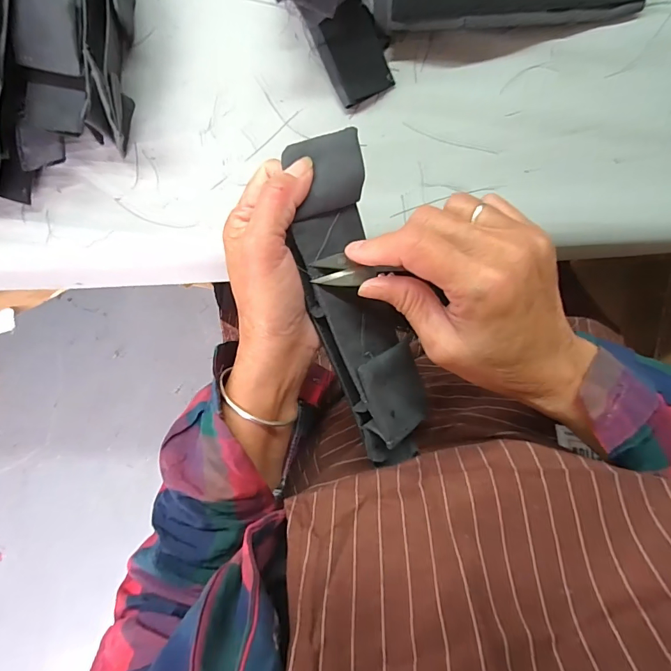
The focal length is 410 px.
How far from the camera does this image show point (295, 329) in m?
0.23

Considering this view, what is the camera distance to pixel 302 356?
0.25 metres

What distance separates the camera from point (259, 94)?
0.33 meters

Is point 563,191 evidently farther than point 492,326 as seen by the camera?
Yes

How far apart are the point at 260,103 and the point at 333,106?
0.205ft

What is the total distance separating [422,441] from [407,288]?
5.13 inches

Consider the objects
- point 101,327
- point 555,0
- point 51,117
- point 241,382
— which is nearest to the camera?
point 241,382

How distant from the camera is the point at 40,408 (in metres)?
1.21

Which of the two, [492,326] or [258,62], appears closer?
[492,326]

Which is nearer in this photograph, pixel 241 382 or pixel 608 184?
pixel 241 382

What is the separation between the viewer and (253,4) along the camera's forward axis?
32.8 centimetres

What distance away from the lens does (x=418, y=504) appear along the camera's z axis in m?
0.20

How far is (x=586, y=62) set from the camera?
0.30 meters

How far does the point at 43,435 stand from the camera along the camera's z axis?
4.039ft

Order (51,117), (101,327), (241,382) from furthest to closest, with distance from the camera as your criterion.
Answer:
(101,327), (51,117), (241,382)

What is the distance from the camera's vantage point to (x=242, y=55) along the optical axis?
0.33 m

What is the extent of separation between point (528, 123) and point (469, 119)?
44mm

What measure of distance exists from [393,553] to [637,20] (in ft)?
1.31

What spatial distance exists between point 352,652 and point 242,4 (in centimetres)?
44.2

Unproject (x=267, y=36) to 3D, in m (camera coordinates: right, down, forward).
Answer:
(-0.057, -0.252, 0.328)

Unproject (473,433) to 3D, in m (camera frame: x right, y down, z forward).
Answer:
(0.096, 0.067, 0.288)

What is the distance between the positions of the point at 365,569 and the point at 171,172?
0.33m

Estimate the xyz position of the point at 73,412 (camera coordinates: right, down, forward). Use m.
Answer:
(-0.793, 0.229, 1.225)
